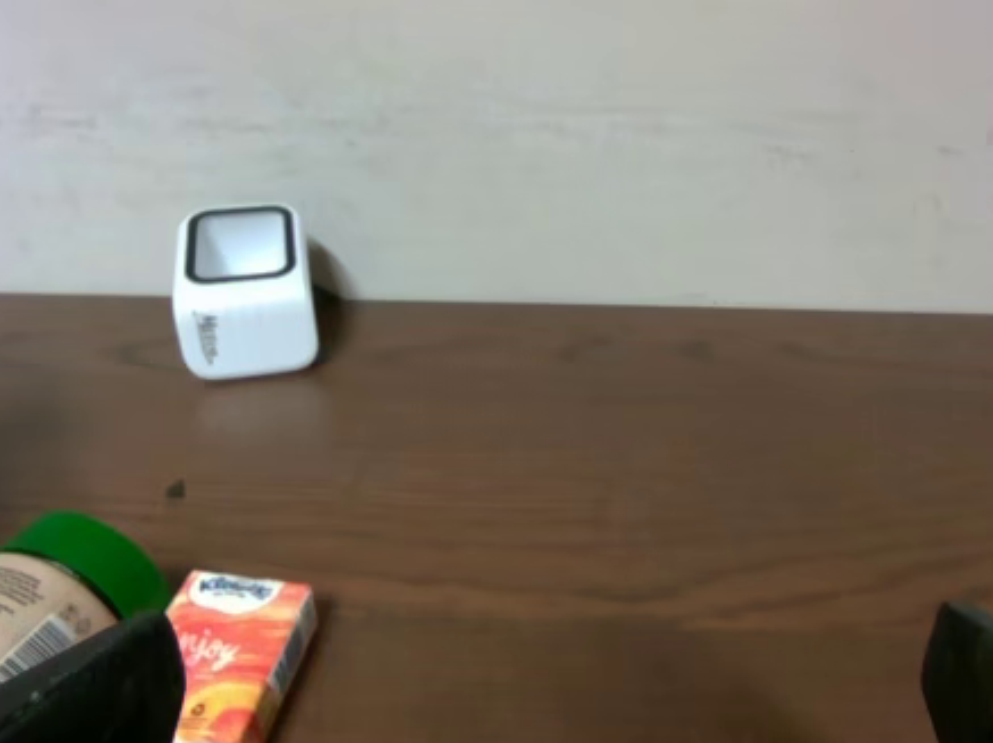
How far ahead along the tool axis is the barcode at (46, 637) from the TCP (mm)?
Answer:
113 millimetres
Camera view: the barcode at (46, 637) left or right of the gripper?
Answer:
Left
L/R offset to the orange box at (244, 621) from the tips (mm)?
Answer:
115 millimetres to the left
